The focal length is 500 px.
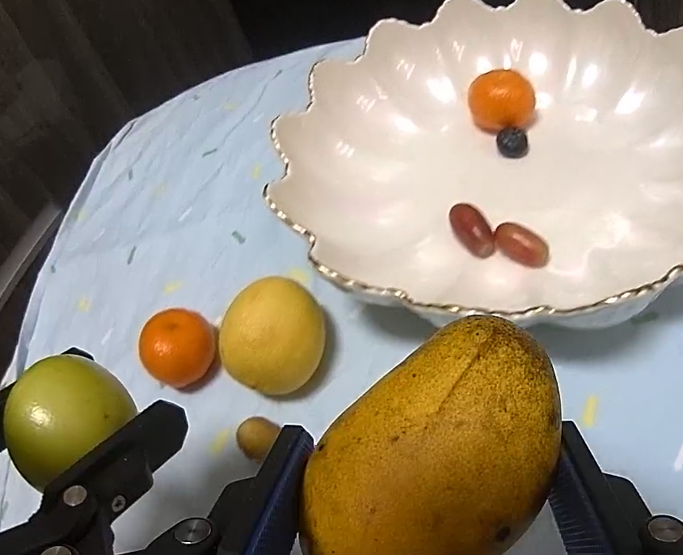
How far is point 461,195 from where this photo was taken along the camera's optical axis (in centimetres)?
29.6

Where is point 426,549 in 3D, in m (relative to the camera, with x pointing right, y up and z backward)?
(0.015, -0.054, -0.087)

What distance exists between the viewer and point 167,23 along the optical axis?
67.1 cm

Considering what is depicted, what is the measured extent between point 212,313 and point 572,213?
9.00 inches

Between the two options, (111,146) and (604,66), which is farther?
(111,146)

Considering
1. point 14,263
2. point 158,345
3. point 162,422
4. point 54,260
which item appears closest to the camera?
point 162,422

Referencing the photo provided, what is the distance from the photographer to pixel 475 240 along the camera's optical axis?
258mm

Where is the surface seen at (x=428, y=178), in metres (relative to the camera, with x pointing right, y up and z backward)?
(0.055, 0.064, -0.312)

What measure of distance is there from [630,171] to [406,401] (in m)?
0.247

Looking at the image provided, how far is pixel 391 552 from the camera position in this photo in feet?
0.289

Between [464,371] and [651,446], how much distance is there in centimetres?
14.7

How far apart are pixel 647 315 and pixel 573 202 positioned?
83 mm

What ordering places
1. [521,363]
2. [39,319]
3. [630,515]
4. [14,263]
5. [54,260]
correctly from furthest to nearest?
[14,263] → [54,260] → [39,319] → [521,363] → [630,515]

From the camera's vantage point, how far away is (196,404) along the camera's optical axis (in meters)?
0.280

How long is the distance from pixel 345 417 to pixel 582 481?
0.054 metres

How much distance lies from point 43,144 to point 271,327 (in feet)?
1.791

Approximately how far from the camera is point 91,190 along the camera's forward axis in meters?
0.456

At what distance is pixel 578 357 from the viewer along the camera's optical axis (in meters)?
0.218

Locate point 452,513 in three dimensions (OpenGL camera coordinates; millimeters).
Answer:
(20, -46, -87)

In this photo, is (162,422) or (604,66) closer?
(162,422)

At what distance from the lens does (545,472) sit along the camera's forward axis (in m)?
0.093

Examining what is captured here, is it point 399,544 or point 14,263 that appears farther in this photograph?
point 14,263

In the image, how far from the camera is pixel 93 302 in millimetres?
362
